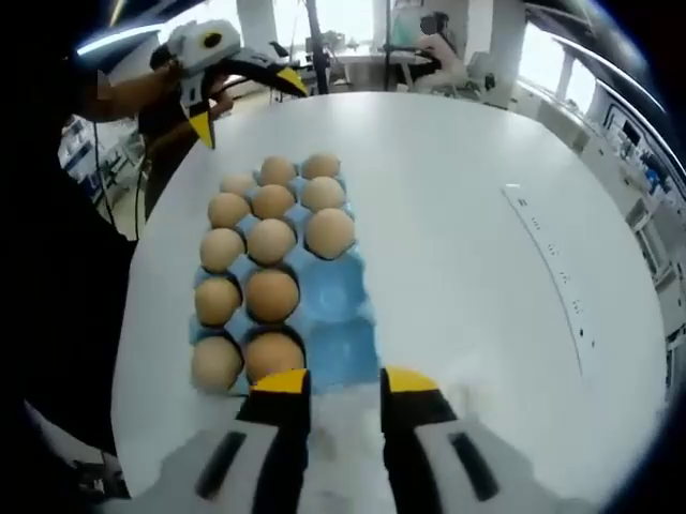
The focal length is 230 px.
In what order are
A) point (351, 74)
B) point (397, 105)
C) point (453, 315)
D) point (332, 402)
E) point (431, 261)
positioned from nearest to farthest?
point (332, 402) < point (453, 315) < point (431, 261) < point (397, 105) < point (351, 74)

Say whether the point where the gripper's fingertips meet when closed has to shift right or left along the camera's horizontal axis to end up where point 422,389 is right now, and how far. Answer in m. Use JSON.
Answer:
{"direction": "right", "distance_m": 0.021}

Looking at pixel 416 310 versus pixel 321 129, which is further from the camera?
pixel 321 129

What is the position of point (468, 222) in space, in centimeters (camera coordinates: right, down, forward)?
(13.8, -4.6, 22.4)

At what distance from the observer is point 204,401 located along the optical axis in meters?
0.117

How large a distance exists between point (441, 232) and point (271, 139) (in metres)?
0.332

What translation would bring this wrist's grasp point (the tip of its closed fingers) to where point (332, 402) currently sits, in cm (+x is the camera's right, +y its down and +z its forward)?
(-1.9, 2.9, -1.0)

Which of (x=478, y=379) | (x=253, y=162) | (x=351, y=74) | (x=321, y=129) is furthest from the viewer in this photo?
(x=351, y=74)

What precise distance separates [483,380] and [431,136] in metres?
0.379

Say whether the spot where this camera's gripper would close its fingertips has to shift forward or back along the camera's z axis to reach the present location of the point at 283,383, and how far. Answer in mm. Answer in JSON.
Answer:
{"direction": "back", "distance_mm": 40}

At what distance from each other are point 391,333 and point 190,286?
20.3 cm

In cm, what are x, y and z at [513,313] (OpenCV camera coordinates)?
(15.8, 4.7, 16.5)

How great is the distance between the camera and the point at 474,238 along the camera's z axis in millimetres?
212

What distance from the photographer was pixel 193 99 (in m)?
0.157

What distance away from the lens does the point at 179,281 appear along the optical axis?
20.0 cm

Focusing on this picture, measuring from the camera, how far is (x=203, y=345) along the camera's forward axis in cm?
12.6

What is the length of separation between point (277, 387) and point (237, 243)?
4.94 inches

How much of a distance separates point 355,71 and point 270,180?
2463 millimetres

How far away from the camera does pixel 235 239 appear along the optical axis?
171 mm

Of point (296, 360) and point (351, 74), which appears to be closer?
point (296, 360)

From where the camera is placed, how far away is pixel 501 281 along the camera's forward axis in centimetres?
18.3

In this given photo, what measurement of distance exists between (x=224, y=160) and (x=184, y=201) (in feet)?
0.360

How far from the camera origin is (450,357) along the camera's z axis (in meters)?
0.152

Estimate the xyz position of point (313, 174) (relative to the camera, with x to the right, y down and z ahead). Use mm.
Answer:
(-33, -91, 216)

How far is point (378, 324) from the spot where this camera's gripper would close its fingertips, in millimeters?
45

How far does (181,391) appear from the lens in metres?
0.138

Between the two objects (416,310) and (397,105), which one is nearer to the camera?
(416,310)
